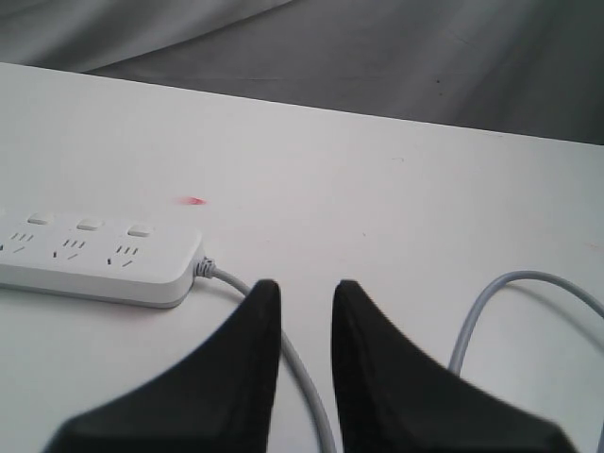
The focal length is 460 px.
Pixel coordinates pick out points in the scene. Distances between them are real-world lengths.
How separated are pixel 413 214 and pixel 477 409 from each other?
428 mm

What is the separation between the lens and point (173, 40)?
122.5cm

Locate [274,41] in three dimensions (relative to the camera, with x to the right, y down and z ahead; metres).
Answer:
(-0.069, -0.423, 1.187)

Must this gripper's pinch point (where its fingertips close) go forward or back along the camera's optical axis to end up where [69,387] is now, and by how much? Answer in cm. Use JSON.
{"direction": "forward", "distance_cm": 17.4}

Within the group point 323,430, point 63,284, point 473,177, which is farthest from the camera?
point 473,177

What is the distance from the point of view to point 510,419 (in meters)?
0.06

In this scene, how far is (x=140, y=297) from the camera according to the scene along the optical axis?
34.2cm

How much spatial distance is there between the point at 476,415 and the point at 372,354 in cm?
2.3

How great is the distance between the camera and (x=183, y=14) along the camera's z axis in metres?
1.19

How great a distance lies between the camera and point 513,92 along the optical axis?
1164 mm

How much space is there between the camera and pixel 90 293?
34.7 cm

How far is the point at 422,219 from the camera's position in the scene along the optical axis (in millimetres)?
472

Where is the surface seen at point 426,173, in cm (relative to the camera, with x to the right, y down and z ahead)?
(14.9, -4.1, 55.5)

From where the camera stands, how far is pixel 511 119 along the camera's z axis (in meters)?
1.20

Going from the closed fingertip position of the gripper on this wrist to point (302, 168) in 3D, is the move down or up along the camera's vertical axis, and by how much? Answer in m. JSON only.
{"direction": "up", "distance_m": 0.080}

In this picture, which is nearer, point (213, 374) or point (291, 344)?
point (213, 374)

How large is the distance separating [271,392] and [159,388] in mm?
46

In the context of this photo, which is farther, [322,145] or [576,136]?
[576,136]

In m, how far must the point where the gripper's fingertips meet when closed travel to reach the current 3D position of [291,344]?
0.22

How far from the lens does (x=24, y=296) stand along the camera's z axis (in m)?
0.35

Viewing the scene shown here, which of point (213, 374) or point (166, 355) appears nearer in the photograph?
point (213, 374)

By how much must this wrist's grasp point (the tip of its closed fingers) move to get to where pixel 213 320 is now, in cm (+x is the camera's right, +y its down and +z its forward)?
(-6.7, 5.0, 22.6)

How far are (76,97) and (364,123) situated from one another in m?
0.42

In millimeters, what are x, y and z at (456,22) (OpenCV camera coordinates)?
(364, -436, 1103)

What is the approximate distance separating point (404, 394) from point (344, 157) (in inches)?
20.48

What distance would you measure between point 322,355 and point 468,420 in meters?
0.28

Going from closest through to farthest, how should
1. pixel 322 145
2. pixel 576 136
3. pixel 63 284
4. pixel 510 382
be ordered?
pixel 510 382
pixel 63 284
pixel 322 145
pixel 576 136
